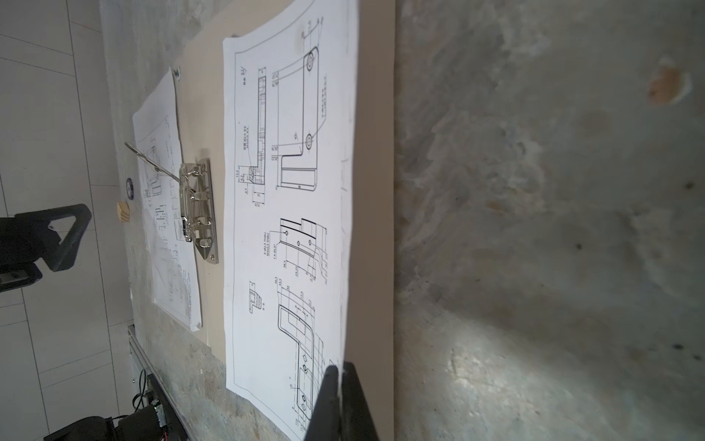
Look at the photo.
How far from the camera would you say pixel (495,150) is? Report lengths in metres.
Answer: 0.098 m
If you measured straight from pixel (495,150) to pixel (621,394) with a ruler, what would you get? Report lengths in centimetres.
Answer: 8.8 cm
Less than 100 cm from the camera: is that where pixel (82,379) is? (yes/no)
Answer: yes
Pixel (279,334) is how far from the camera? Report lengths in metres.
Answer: 0.195 m
